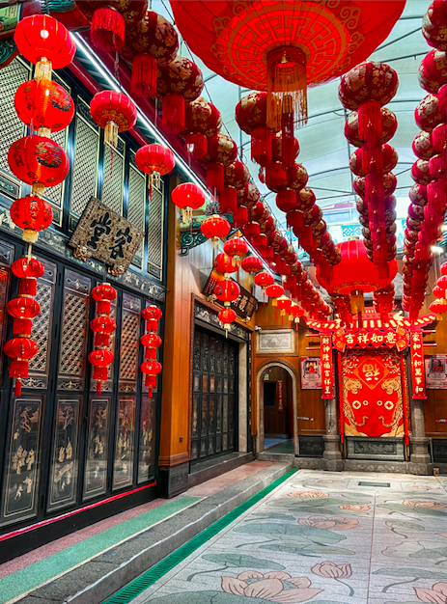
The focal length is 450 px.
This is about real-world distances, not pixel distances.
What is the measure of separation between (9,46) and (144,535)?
417 centimetres

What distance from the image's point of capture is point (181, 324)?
6832mm

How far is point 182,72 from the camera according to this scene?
8.57ft

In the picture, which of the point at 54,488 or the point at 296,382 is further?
the point at 296,382

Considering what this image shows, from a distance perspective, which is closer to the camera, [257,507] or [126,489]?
[126,489]

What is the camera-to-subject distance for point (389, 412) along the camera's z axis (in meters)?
10.5

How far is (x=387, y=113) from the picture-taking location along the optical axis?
3.04 metres

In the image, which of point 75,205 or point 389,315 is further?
point 389,315

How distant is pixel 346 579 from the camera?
369 cm

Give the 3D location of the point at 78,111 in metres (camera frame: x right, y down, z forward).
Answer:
(-1.58, -2.08, 4.90)

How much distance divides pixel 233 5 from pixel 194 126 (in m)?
1.35

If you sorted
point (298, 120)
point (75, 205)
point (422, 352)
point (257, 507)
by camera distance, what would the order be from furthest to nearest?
point (422, 352) > point (257, 507) > point (75, 205) > point (298, 120)

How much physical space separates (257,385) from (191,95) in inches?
359

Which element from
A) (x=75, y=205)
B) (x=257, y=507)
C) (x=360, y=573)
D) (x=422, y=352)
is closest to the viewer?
(x=360, y=573)

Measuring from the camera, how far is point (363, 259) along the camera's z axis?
6395mm

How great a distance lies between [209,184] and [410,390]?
8376mm

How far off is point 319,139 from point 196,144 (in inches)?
207

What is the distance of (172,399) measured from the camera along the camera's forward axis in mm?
6363

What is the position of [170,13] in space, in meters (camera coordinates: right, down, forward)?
(-0.52, -2.82, 4.39)

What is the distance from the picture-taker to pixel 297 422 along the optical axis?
1087 cm

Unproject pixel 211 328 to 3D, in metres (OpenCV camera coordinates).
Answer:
(-0.22, 0.51, 8.58)

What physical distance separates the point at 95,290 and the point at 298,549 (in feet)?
11.1

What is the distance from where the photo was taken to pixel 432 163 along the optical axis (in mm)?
3477
